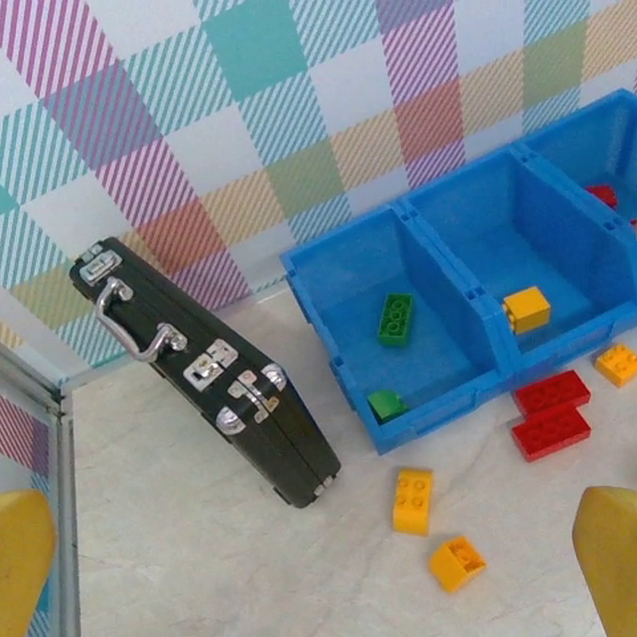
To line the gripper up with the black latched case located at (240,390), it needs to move 50mm to the left.
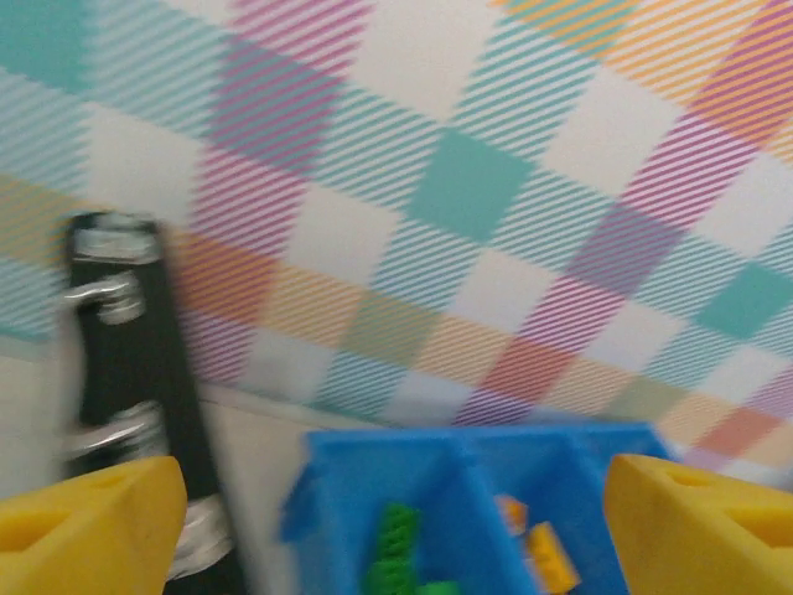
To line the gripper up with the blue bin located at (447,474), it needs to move 54mm to the right.
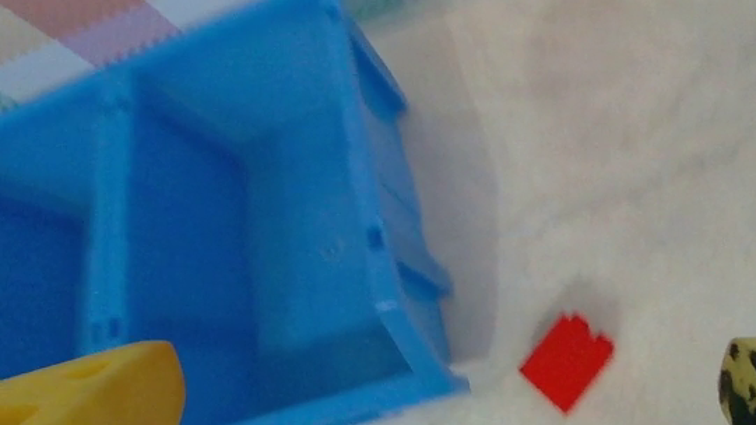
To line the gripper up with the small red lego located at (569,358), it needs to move 63mm to the right.
